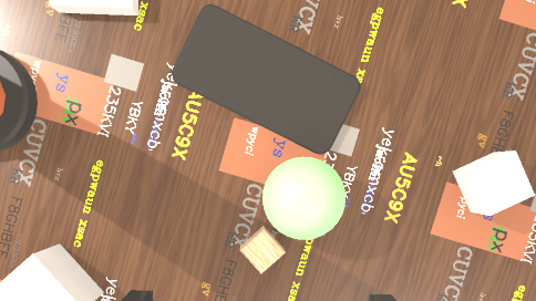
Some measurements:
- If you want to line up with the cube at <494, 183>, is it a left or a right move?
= right
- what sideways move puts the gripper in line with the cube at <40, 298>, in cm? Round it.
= left: 17
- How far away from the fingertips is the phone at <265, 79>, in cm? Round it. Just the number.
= 30
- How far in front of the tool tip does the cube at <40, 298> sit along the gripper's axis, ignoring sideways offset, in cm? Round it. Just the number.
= 19
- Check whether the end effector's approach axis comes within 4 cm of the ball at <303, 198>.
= No
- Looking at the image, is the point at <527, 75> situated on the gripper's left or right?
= right
